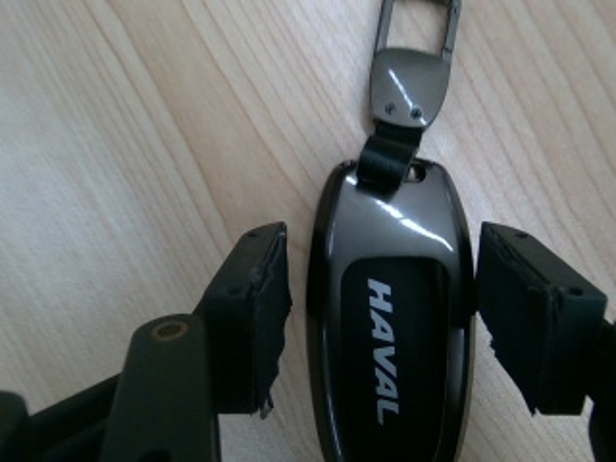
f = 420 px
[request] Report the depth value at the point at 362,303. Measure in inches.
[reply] 3.3 in.
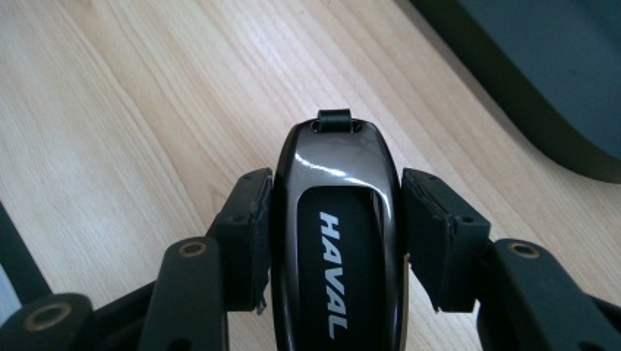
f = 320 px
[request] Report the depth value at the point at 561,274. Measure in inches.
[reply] 2.3 in.
